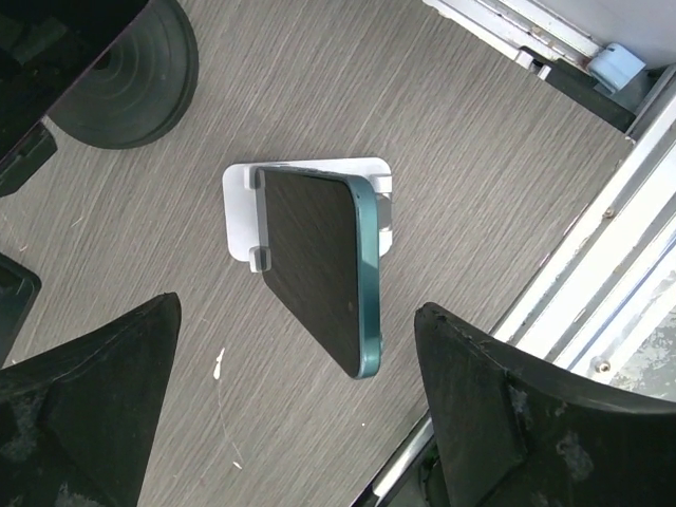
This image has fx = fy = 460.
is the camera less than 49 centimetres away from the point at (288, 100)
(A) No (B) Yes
(B) Yes

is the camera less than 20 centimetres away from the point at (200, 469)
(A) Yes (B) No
(B) No

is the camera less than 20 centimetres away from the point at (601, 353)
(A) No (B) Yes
(A) No

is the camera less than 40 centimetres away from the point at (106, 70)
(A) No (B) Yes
(B) Yes

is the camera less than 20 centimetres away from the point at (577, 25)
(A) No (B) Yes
(A) No

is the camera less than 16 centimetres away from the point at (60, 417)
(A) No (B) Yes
(B) Yes

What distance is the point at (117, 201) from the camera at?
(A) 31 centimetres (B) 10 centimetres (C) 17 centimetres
(A) 31 centimetres

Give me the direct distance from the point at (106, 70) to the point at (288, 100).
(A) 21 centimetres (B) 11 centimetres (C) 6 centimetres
(B) 11 centimetres

